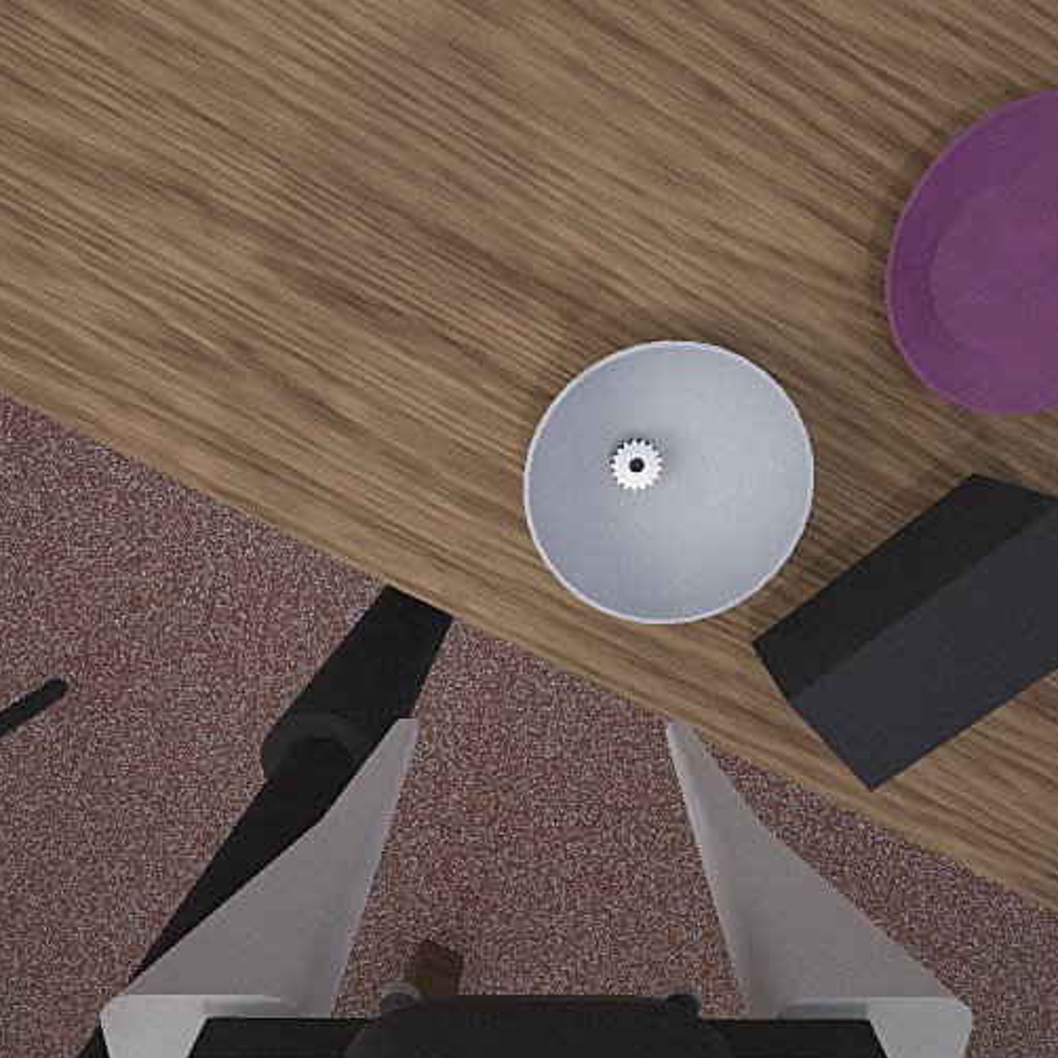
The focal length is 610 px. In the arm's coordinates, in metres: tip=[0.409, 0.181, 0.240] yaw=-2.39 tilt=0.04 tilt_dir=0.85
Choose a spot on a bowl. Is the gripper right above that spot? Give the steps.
Bowl: at (698, 494)
Spot straight below the gripper: (559, 507)
Error right in the image ≈ 0.090 m
Error up in the image ≈ 0.006 m
Image right, in the arm's axes = (cos(yaw), sin(yaw)) = (cos(-2.39), sin(-2.39)) = (-0.731, -0.683)
Image up, in the arm's axes = (-sin(yaw), cos(yaw)) = (0.683, -0.731)
Move = error right × image right + error up × image up = 0.090 × (-0.731, -0.683) + 0.006 × (0.683, -0.731) = (-0.062, -0.066) m
Target = tip + move = (0.409, 0.181) + (-0.062, -0.066) = (0.347, 0.115) m
Distance to move = √((-0.062)² + (-0.066)²) = 0.091 m
Lined up (within 0.02 m)? 0.091 ≥ 0.02, so no
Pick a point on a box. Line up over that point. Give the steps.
Box: at (945, 624)
Spot straight below the gripper: (559, 507)
Error right in the image ≈ 0.217 m
Error up in the image ≈ -0.049 m
Image right, in the arm's axes = (cos(yaw), sin(yaw)) = (cos(-2.39), sin(-2.39)) = (-0.731, -0.683)
Image up, in the arm's axes = (-sin(yaw), cos(yaw)) = (0.683, -0.731)
Move = error right × image right + error up × image up = 0.217 × (-0.731, -0.683) + (-0.049) × (0.683, -0.731) = (-0.192, -0.112) m
Target = tip + move = (0.409, 0.181) + (-0.192, -0.112) = (0.217, 0.069) m
Distance to move = √((-0.192)² + (-0.112)²) = 0.222 m
Already lined up (within 0.02 m)? 0.222 ≥ 0.02, so no
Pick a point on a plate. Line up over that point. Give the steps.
Plate: at (1042, 251)
Spot straight below the gripper: (559, 507)
Error right in the image ≈ 0.274 m
Error up in the image ≈ 0.152 m
Image right, in the arm's axes = (cos(yaw), sin(yaw)) = (cos(-2.39), sin(-2.39)) = (-0.731, -0.683)
Image up, in the arm's axes = (-sin(yaw), cos(yaw)) = (0.683, -0.731)
Move = error right × image right + error up × image up = 0.274 × (-0.731, -0.683) + 0.152 × (0.683, -0.731) = (-0.096, -0.298) m
Target = tip + move = (0.409, 0.181) + (-0.096, -0.298) = (0.313, -0.117) m
Distance to move = √((-0.096)² + (-0.298)²) = 0.313 m
Already lined up (within 0.02 m)? 0.313 ≥ 0.02, so no
